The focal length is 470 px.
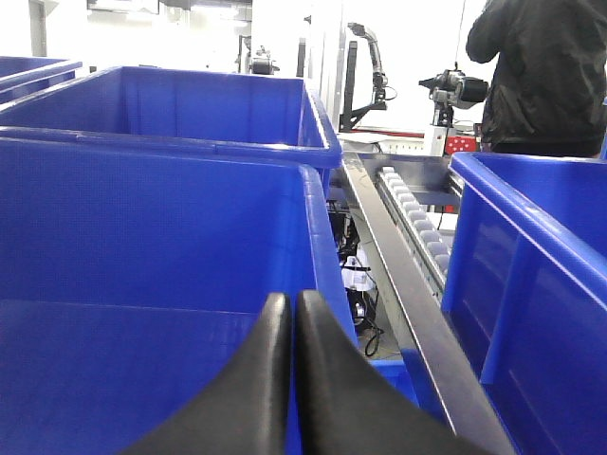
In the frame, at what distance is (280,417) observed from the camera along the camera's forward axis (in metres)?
0.067

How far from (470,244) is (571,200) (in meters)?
0.121

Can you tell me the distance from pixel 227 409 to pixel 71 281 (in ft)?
1.377

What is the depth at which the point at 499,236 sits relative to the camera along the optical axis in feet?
1.250

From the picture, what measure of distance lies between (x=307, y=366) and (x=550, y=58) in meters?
1.461

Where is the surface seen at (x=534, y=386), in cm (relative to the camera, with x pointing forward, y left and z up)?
(33.2, -17.2, -12.7)

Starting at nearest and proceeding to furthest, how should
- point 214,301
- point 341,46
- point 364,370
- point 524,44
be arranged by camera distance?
point 364,370, point 214,301, point 524,44, point 341,46

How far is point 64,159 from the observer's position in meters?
0.395

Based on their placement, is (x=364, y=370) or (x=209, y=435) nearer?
(x=209, y=435)

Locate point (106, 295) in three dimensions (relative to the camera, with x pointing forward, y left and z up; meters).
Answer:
(0.443, 0.174, -0.084)

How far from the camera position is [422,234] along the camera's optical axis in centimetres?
69.4

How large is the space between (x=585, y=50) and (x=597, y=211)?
1.051m

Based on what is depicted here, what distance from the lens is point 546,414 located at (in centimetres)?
31.7

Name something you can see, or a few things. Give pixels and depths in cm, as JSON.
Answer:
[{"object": "roller track", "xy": [417, 223], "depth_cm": 73.4}]

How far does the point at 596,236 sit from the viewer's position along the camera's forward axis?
47.8 centimetres

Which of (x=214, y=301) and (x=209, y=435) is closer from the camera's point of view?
(x=209, y=435)

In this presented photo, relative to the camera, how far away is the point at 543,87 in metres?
1.315

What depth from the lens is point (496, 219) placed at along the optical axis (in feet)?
1.264
